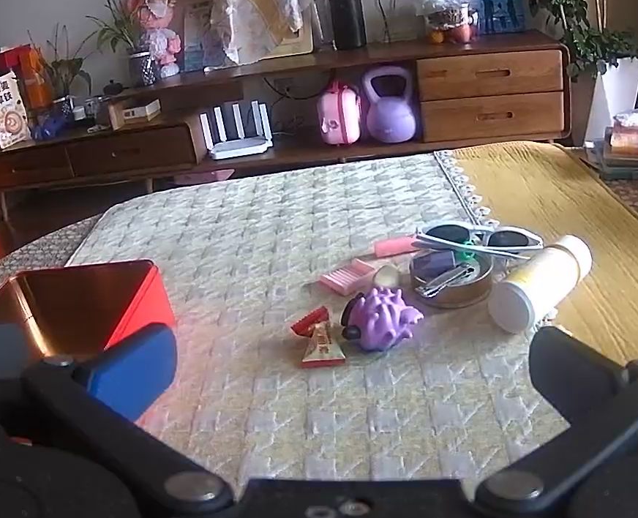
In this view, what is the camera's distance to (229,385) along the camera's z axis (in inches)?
16.57

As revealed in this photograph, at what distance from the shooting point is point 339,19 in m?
1.876

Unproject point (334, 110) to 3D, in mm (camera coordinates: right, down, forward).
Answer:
(51, -506, 1813)

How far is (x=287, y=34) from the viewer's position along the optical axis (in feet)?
6.221

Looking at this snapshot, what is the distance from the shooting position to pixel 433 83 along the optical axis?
1696 mm

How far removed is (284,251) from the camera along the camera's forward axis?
0.604 m

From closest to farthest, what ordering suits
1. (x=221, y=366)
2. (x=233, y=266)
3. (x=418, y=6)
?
(x=221, y=366)
(x=233, y=266)
(x=418, y=6)

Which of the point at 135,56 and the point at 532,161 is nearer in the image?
the point at 532,161

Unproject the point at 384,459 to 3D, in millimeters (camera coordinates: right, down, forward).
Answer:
(40, 129, 331)

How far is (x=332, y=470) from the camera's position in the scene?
33.1cm

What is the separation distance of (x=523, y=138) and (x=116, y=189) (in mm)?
1683

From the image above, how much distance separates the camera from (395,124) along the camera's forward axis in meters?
1.791

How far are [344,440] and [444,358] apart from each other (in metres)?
0.105

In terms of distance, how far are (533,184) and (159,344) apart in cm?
62.7

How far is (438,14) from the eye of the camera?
1686mm

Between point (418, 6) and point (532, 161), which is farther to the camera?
point (418, 6)

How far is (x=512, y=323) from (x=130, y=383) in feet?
1.150

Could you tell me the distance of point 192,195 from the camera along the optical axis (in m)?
0.768

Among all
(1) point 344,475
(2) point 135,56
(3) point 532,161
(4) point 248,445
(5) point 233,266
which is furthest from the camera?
(2) point 135,56

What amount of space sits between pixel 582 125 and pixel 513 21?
48.4 cm

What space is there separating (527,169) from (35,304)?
633 mm

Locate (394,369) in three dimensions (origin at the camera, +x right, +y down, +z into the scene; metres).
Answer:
(0.056, 0.085, 0.406)

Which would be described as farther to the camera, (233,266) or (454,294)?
(233,266)
